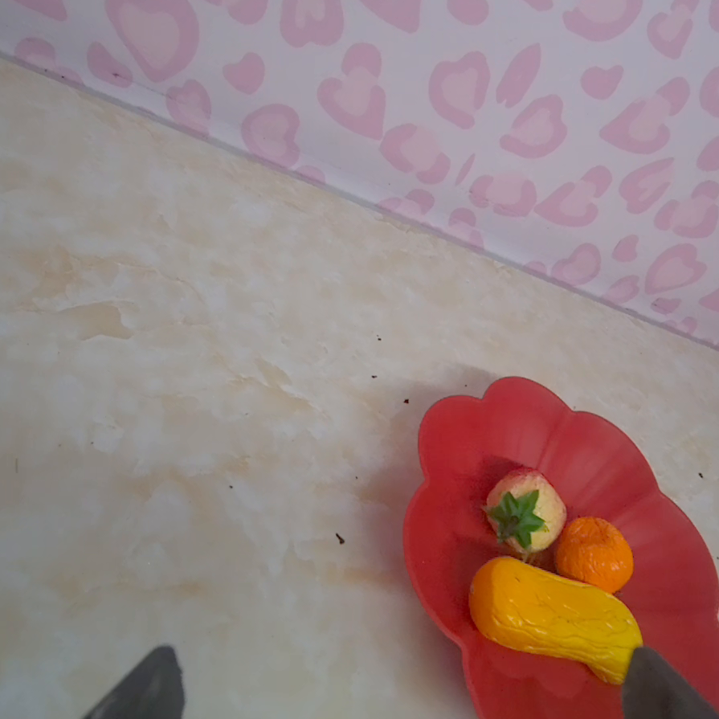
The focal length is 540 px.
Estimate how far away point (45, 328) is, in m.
0.33
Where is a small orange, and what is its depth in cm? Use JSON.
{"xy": [591, 545], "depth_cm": 36.6}
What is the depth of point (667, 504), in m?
0.41
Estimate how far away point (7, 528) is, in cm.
26.1
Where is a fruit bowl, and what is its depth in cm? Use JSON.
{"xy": [549, 709], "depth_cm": 32.1}
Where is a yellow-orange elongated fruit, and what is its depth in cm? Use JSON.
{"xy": [538, 613], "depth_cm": 31.4}
